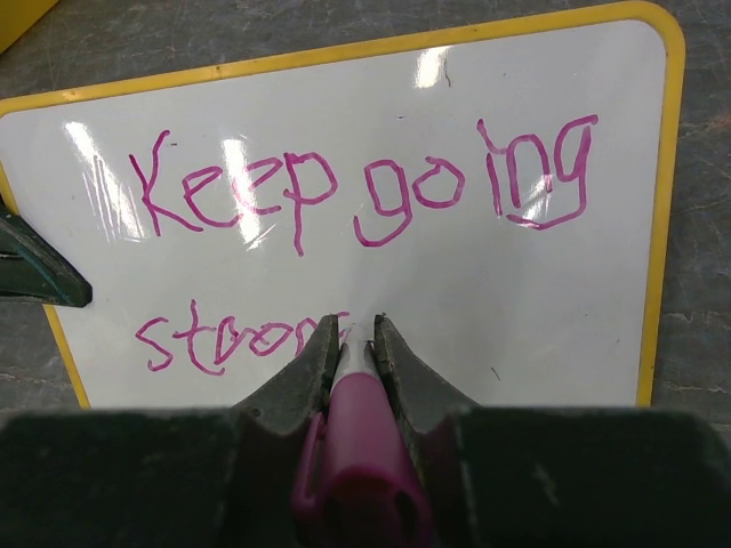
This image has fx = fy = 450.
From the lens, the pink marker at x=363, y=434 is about 2.8 inches away.
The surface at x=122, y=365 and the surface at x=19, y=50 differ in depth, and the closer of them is the surface at x=122, y=365.
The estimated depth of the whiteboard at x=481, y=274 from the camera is 7.6 inches.
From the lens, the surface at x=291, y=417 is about 2.9 inches away.
